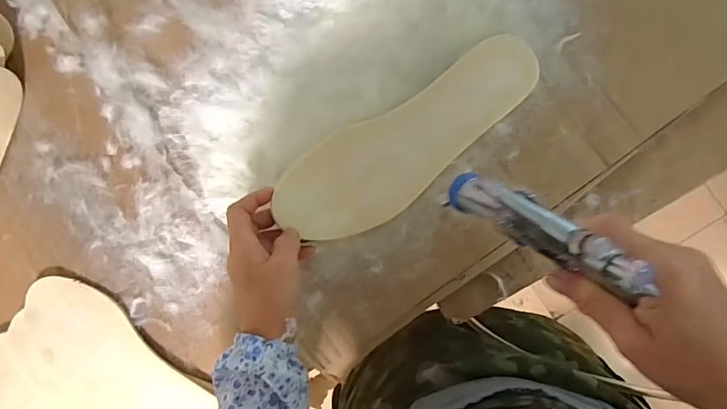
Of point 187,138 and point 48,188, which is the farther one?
point 48,188

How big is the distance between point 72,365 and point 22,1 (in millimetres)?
400

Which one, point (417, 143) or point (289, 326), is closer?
point (289, 326)

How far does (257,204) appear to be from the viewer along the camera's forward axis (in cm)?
38.9

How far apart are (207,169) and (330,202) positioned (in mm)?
134

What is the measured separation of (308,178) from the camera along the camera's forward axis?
0.400 metres

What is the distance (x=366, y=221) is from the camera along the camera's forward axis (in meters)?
0.411

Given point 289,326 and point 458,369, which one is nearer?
point 289,326

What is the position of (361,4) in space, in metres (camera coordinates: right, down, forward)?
(-0.002, -0.192, 0.422)

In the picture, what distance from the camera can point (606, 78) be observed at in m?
0.405

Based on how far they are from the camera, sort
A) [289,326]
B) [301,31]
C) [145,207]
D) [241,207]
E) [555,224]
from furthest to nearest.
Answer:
[145,207] → [301,31] → [241,207] → [289,326] → [555,224]

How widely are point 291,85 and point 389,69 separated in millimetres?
97

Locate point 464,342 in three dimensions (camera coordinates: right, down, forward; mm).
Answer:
(119, 162, 521)

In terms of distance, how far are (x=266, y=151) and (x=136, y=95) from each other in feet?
0.448

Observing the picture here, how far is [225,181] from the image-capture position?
0.439m

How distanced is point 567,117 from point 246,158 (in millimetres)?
306

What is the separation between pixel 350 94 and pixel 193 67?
0.520 feet

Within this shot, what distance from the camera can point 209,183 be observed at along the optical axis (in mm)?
439

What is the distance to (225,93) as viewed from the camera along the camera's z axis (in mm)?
439

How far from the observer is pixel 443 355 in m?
0.494

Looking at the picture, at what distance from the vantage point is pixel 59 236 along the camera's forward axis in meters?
0.499

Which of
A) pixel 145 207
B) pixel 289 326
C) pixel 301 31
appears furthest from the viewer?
pixel 145 207

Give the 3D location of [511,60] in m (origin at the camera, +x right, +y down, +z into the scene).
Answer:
(0.132, -0.128, 0.393)
